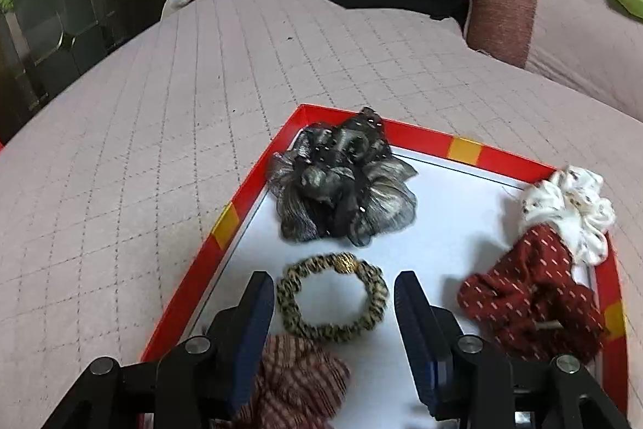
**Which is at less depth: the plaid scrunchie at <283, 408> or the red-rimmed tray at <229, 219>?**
the plaid scrunchie

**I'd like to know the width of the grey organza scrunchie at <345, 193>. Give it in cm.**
9.2 centimetres

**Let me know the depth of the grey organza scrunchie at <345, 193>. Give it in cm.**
18.6 centimetres

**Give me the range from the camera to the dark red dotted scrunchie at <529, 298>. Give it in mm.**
154 millimetres

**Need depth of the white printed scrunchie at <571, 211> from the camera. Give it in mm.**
178 millimetres

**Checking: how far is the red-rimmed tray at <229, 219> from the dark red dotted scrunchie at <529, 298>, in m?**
0.181 metres

